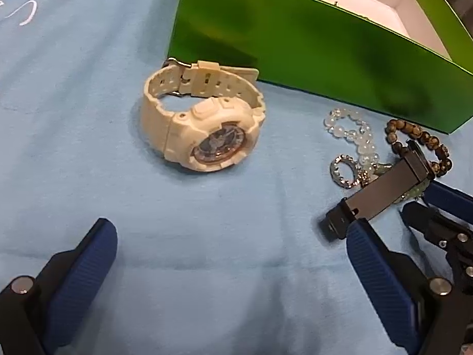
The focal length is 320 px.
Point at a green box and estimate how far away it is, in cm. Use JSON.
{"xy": [312, 50], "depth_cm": 18.6}
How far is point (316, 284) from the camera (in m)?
0.15
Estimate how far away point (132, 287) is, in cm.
12.5
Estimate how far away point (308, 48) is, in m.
0.18
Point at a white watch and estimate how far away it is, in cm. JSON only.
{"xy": [200, 122], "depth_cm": 13.7}
